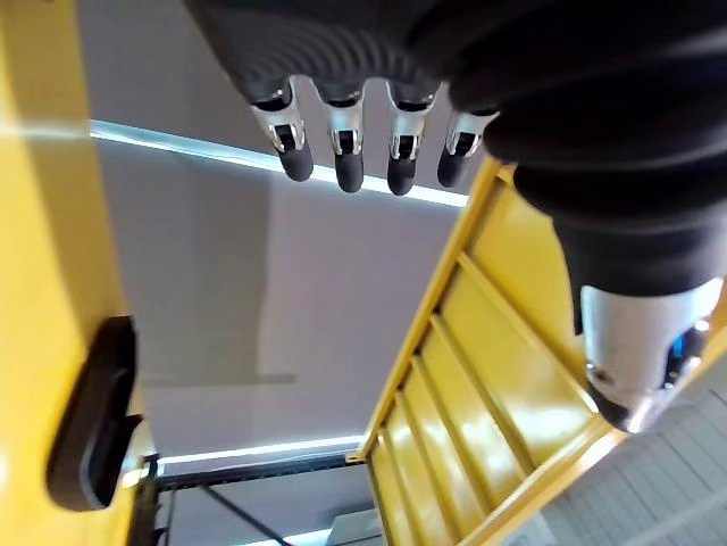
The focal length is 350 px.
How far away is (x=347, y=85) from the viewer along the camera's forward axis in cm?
13.5

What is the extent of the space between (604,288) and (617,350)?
0.019 meters

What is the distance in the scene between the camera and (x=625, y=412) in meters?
0.103

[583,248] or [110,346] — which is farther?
[110,346]

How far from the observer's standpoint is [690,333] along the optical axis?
0.069 m

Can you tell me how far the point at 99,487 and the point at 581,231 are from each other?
0.639m

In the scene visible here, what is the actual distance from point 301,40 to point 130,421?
654mm

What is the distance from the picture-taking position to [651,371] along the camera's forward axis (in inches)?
3.19

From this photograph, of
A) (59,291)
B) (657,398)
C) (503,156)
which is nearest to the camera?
(503,156)

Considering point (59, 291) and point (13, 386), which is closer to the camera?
point (13, 386)

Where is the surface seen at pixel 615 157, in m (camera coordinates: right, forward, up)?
(0.038, 0.055, 0.021)

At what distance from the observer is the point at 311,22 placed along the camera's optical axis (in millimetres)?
94

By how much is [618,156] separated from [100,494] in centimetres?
65.2

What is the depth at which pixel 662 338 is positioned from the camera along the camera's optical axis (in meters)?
0.070

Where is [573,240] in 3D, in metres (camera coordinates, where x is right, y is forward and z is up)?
(0.036, 0.065, 0.010)

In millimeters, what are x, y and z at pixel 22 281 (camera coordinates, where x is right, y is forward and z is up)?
(-337, 343, 12)

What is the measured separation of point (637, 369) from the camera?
0.081 meters

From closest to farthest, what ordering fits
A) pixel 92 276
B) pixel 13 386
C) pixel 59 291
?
pixel 13 386 → pixel 59 291 → pixel 92 276

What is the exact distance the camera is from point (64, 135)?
41.2 centimetres

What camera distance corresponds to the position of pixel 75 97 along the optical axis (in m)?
0.435

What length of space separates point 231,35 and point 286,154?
0.249ft

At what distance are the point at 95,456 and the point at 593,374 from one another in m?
0.611

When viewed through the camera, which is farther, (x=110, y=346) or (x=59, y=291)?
(x=110, y=346)
